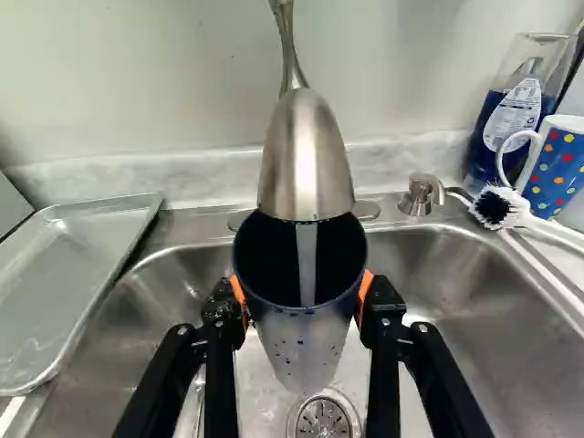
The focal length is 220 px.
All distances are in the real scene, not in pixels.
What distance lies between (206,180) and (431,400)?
1.394ft

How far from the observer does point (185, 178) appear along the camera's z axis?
404 millimetres

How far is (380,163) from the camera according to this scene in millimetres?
418

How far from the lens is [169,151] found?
39.2 cm

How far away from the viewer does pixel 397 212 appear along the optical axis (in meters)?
0.382

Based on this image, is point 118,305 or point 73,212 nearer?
point 118,305

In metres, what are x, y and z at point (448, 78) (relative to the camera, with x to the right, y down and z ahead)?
(0.246, -0.251, 0.361)

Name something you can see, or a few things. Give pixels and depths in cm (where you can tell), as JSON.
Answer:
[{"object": "metal tray", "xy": [69, 274], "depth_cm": 30.8}, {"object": "soap pump", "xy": [420, 193], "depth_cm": 35.6}, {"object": "dotted blue mug", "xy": [558, 164]}, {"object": "cup", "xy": [301, 348], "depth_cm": 12.2}, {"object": "white brush", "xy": [510, 208], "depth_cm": 31.1}, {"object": "blue soap bottle", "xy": [512, 114], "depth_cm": 32.5}]

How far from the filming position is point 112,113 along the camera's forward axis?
1.155 ft

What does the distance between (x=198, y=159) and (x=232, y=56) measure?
16.9 centimetres

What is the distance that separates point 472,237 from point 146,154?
1.835 feet

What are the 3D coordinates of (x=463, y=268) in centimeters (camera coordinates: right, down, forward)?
(26.5, 6.5, 35.9)

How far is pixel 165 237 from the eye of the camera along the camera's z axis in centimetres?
35.9

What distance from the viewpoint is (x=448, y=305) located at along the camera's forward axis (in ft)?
1.325

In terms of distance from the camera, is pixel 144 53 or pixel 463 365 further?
pixel 463 365

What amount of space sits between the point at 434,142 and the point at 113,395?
1.954ft

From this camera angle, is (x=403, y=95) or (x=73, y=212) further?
(x=73, y=212)

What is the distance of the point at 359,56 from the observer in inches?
13.02
